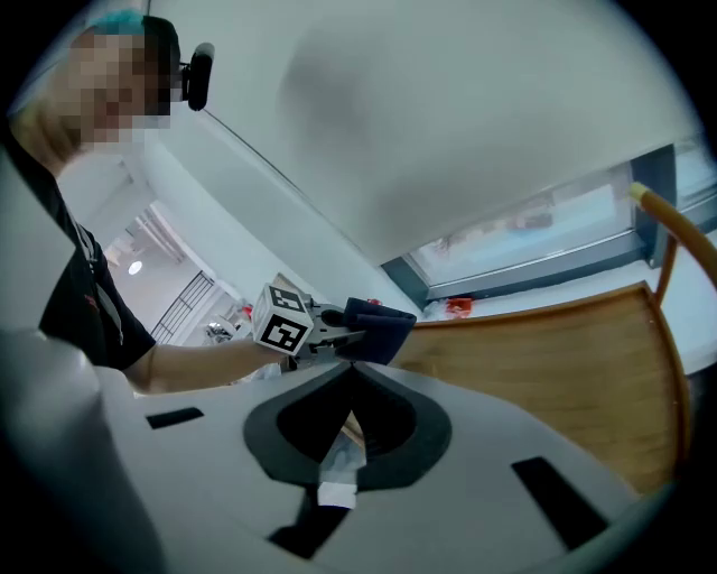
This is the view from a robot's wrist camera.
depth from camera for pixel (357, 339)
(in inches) Around 12.1 inches
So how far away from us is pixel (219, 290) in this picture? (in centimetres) Around 534.1 centimetres
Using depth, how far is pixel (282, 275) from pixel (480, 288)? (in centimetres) Around 73.8 centimetres
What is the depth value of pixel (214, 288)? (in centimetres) Around 525.7 centimetres
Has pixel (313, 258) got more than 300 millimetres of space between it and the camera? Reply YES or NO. YES
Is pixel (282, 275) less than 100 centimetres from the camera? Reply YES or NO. YES
